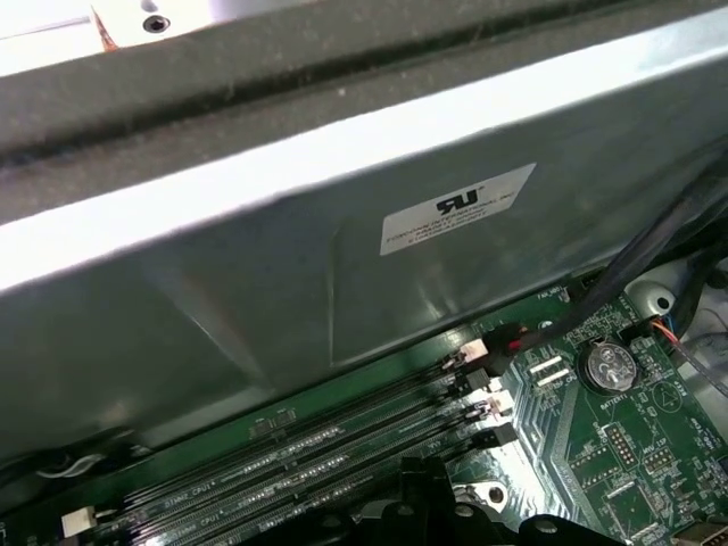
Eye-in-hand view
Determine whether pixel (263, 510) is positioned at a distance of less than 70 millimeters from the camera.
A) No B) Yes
A
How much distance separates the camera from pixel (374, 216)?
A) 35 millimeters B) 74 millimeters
B
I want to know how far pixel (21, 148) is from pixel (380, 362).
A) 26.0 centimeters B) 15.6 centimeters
B
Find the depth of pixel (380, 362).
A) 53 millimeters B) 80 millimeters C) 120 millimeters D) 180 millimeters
D
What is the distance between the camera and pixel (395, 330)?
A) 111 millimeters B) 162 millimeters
B
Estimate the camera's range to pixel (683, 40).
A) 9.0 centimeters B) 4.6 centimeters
B
